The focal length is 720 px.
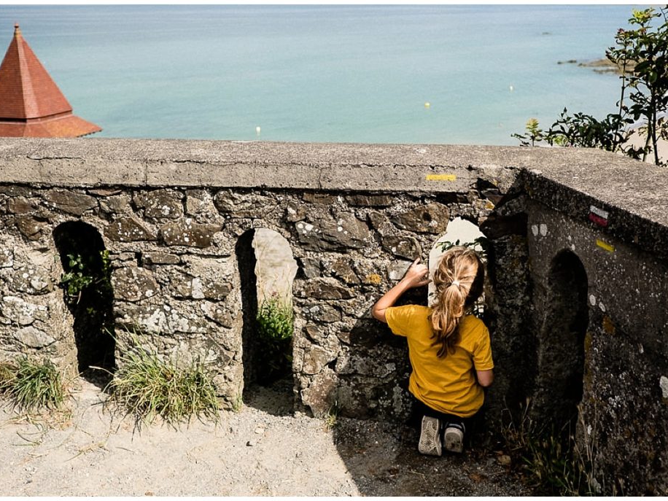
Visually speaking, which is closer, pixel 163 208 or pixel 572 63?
pixel 163 208

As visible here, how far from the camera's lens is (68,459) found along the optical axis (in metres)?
4.66

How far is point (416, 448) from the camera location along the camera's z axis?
4.84 metres

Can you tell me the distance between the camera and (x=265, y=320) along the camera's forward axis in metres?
5.94

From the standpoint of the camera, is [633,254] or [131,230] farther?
[131,230]

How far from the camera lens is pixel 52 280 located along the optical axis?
5167 millimetres

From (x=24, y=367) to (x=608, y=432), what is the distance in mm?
3976

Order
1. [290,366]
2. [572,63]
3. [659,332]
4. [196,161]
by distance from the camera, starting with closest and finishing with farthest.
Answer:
[659,332] < [196,161] < [290,366] < [572,63]

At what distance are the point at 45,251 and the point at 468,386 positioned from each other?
3.06 m

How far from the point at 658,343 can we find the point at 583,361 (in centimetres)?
133

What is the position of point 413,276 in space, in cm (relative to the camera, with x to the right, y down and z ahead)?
(51, 16, 462)

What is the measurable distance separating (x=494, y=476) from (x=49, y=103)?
28.3 feet

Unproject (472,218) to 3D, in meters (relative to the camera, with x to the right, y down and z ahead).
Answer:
(0.87, -0.20, 4.57)

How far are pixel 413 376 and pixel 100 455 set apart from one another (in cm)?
212

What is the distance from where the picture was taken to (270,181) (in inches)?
181

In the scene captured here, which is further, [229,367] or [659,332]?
[229,367]

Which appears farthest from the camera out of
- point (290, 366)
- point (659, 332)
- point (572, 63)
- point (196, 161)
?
point (572, 63)

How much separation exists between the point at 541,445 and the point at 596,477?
22.5 inches

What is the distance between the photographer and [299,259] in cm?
480

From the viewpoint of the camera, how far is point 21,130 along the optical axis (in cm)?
988

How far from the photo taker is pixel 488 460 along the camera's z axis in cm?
466

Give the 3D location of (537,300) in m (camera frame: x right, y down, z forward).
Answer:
(1.27, 0.31, 4.56)

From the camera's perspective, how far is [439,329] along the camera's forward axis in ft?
13.8
